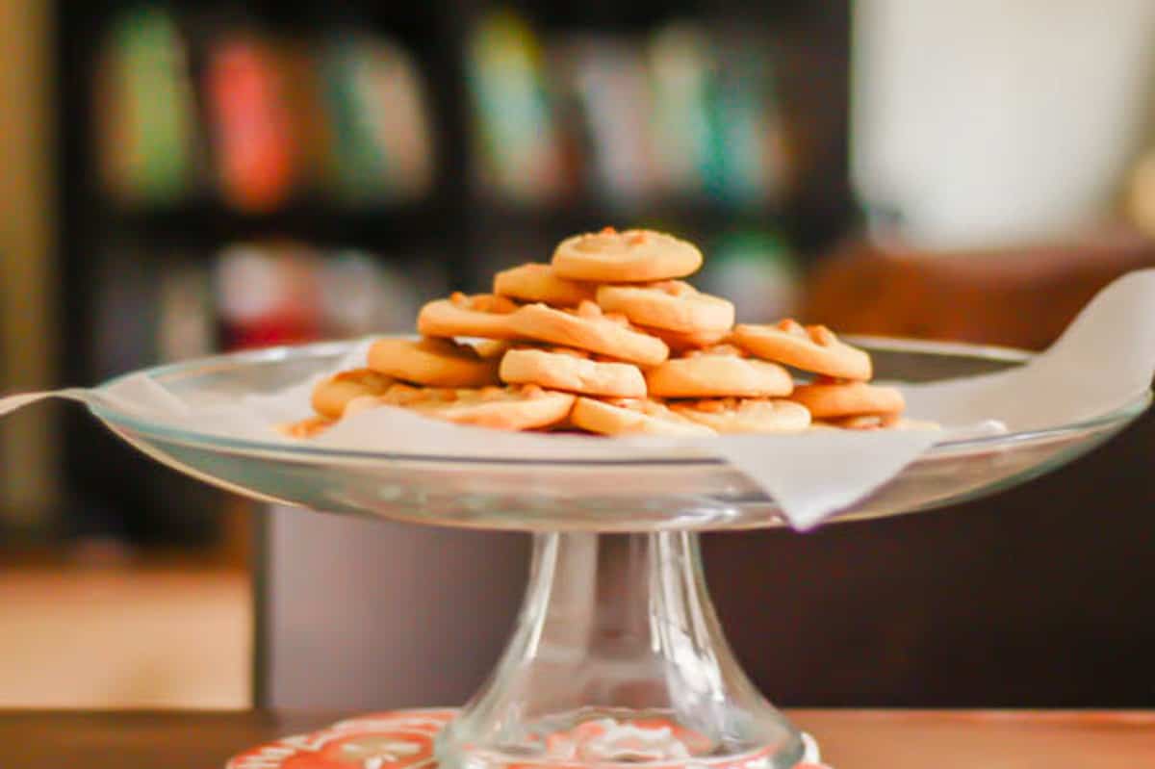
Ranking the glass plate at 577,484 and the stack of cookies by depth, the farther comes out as the stack of cookies.
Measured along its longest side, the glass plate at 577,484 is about 0.28 m.
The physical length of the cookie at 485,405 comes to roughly 0.06 m.
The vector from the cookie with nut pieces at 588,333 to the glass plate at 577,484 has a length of 0.11 m.
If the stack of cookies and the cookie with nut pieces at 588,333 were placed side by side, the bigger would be the stack of cookies.
